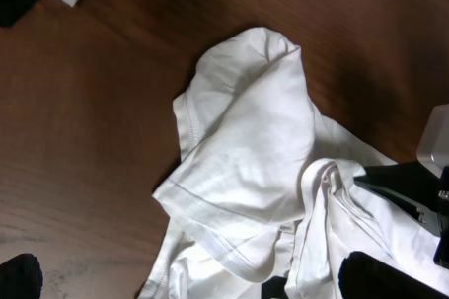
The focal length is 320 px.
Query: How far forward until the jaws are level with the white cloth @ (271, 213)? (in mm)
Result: Roughly 182 mm
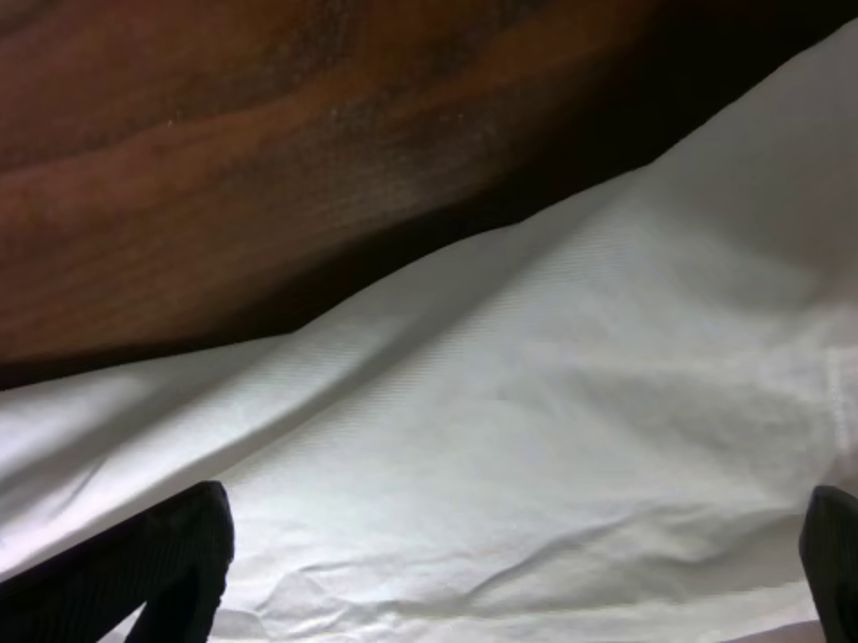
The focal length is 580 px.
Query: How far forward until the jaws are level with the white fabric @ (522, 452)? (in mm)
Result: Roughly 51 mm
